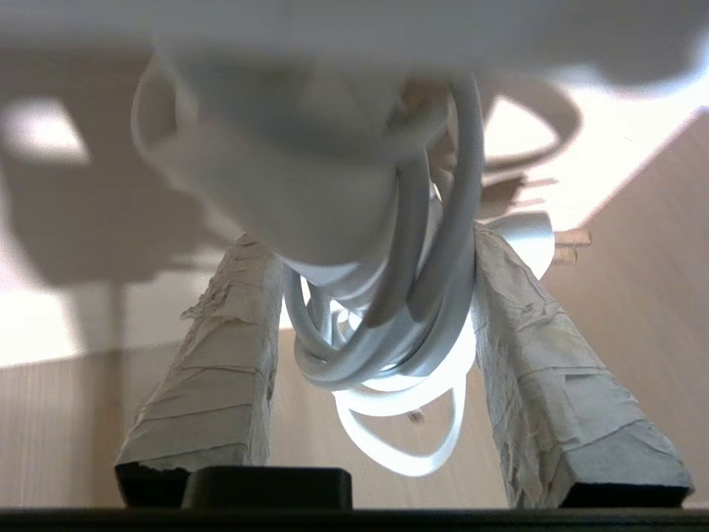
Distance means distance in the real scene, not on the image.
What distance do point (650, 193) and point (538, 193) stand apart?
4.2 centimetres

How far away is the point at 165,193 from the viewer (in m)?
0.136

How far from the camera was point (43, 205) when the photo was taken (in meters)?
0.126

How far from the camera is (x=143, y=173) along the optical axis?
126mm

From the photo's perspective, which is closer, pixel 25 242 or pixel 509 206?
pixel 25 242

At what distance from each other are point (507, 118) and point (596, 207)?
0.303 ft

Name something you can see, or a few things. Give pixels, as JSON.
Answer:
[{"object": "hair dryer", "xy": [301, 191]}]

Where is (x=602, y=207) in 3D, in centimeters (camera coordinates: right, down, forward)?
(10.8, -2.5, 21.2)

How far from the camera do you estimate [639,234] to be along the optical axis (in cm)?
19.7

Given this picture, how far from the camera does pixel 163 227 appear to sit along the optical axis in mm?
148

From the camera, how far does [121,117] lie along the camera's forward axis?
4.23 inches

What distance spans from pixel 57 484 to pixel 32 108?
0.157 meters

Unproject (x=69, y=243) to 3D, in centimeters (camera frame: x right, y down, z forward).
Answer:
(-8.8, -0.7, 14.2)

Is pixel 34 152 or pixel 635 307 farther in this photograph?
pixel 635 307

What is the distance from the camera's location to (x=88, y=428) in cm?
19.7

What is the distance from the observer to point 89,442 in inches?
7.64

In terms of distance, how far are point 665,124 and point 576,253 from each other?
72 millimetres

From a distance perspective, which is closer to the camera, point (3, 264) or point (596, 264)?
point (3, 264)
